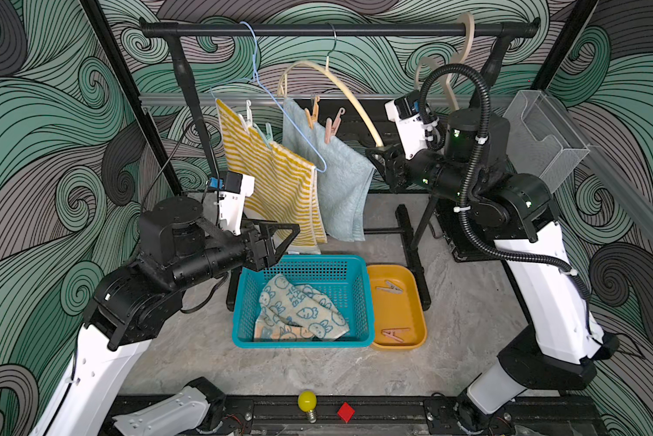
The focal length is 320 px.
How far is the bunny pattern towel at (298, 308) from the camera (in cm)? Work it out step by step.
True size ~ 22.0 cm
Edges: (259, 308), (336, 308)
Size in the image = 336 - 259 = 77 px
Distance = focal length * true size / size in the image = 320 * 22.0 / 77 = 91.4 cm
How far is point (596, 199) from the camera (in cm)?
76.6
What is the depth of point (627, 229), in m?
0.691
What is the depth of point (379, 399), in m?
0.785
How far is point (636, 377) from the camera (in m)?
0.673
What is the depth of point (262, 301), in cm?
92.1
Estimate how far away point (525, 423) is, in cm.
73.7
